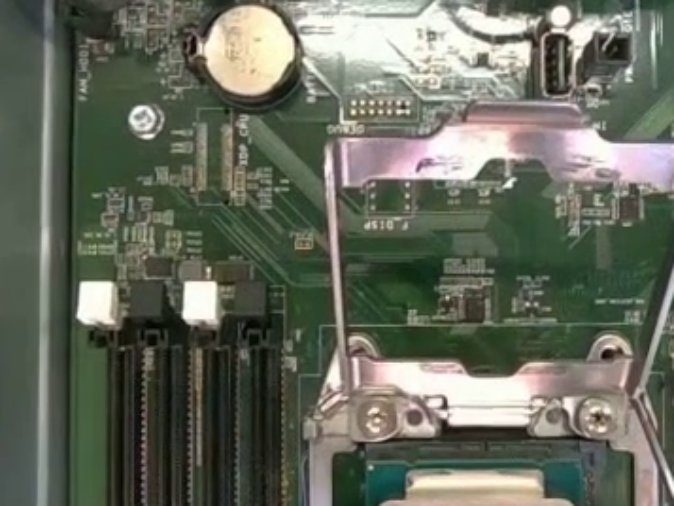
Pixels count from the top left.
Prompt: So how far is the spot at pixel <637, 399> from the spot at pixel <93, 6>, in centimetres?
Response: 13.9 cm

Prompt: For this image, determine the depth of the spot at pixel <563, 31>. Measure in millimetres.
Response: 150 mm

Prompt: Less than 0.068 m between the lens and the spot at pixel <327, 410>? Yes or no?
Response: no

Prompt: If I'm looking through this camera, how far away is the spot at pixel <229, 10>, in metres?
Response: 0.166 m

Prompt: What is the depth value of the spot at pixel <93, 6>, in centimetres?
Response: 15.7 cm

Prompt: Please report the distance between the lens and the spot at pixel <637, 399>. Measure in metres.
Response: 0.155 m

